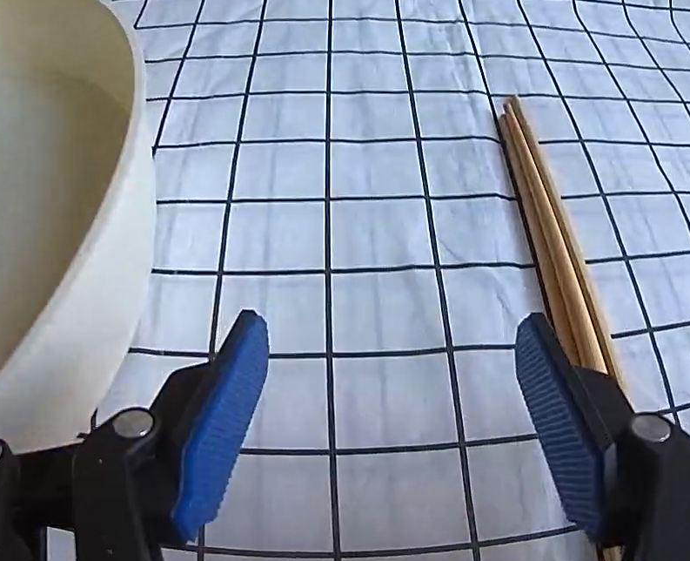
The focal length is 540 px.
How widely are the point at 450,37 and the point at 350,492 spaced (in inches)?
10.87

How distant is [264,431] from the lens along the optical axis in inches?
7.54

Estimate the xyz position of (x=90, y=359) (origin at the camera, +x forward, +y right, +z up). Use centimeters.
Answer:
(15.7, -8.1, -2.8)

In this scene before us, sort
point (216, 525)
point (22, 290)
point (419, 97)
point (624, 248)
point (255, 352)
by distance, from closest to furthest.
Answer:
point (255, 352) → point (216, 525) → point (22, 290) → point (624, 248) → point (419, 97)

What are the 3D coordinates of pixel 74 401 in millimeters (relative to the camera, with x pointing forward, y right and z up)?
(155, -88, -42)

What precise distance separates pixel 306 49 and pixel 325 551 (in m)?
0.273

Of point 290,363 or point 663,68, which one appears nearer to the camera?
point 290,363

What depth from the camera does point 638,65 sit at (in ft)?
1.002

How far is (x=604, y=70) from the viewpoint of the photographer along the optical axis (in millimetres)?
301

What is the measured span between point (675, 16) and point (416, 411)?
38.0 cm

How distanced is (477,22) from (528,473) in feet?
0.944

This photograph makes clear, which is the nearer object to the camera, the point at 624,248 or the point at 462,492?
the point at 462,492

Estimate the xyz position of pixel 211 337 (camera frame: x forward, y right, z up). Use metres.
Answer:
(0.212, -0.054, -0.024)

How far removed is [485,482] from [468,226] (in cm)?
11.4

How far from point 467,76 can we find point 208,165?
15.9 cm

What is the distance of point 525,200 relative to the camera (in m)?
0.243

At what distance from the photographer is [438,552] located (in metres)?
0.166

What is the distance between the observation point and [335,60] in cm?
30.0

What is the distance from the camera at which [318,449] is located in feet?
0.616

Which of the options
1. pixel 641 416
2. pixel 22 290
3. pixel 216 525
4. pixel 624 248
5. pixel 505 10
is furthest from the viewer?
pixel 505 10

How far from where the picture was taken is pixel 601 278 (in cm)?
22.3

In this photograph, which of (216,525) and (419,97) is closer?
(216,525)

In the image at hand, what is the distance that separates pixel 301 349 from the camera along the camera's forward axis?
209mm
